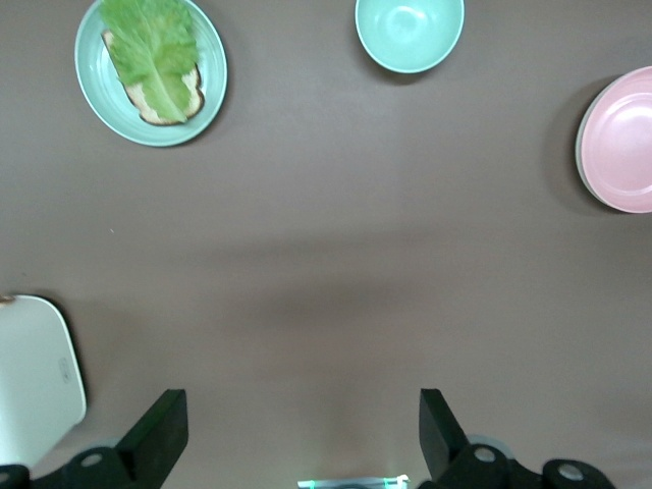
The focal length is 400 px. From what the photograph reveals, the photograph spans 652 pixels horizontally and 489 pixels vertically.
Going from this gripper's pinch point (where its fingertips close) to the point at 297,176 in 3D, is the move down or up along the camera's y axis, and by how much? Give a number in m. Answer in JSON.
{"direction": "up", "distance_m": 0.167}

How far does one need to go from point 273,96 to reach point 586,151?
1.472ft

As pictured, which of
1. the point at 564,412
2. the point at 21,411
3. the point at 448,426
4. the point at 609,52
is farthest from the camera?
the point at 564,412

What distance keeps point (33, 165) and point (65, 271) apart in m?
0.16

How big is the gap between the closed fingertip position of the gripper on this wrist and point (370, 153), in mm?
457

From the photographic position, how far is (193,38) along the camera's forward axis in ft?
1.73

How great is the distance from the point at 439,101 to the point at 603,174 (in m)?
0.26

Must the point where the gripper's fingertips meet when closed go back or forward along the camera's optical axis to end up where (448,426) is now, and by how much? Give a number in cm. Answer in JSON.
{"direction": "back", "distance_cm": 4.5}

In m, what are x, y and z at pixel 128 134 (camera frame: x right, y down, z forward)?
(-0.276, -0.157, 0.540)

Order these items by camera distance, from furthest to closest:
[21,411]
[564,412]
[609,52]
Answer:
[564,412] → [609,52] → [21,411]

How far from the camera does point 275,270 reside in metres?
0.61

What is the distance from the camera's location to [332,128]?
1.839ft

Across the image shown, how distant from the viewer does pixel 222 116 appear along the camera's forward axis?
1.822 ft

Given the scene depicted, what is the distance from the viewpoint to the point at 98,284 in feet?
2.01

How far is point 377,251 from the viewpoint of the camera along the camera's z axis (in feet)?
1.97

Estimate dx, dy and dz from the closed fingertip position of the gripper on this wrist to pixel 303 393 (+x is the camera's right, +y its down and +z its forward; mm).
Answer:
(-33, 180, 494)

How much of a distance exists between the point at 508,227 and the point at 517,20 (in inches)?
11.22

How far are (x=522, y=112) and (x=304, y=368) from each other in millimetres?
509

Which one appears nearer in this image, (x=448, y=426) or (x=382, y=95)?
(x=448, y=426)

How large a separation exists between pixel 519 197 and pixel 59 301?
0.73 m

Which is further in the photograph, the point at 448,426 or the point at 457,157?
the point at 457,157

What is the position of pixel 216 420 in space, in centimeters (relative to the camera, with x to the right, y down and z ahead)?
(-19.2, 29.2, 66.9)

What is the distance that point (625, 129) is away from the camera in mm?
554

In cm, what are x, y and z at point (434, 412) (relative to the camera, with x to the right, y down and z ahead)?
(3.5, 5.4, 12.9)

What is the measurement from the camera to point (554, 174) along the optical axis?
0.58 metres

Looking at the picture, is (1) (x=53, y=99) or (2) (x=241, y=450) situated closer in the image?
(1) (x=53, y=99)

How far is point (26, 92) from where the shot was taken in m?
0.55
